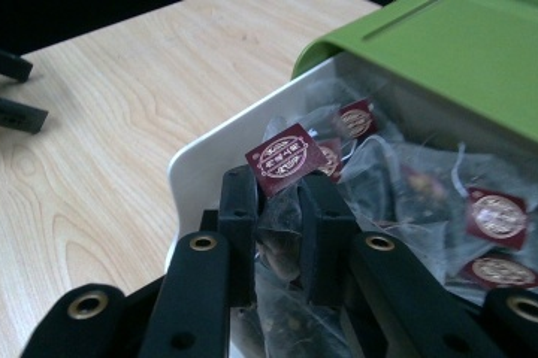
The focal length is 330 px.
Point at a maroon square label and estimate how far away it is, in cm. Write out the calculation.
Position in the image: (287, 157)
Edge pixels: (256, 176), (313, 141)
Apparent span = sqrt((313 - 256)^2 + (176 - 141)^2) = 67 px
Physical span: about 2.0 cm
Distance from the camera = focal length * physical span / apparent span = 330 * 2.0 / 67 = 9.9 cm
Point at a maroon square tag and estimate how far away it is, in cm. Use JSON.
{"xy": [495, 272], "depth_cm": 10.8}
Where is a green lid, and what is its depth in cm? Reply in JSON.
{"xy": [470, 48], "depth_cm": 14.9}
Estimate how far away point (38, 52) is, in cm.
38.6
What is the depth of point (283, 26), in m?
0.416
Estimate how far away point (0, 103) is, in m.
0.258
